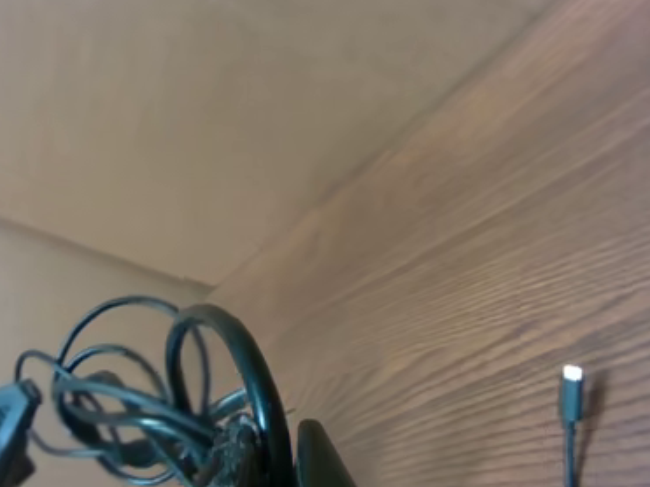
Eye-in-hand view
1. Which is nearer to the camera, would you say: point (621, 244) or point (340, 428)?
Pretty sure it's point (621, 244).
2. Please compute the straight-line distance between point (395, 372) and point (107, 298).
It's about 75.3 cm.
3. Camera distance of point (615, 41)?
That's 39.6 cm.
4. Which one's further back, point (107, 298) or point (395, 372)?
Point (107, 298) is more distant.
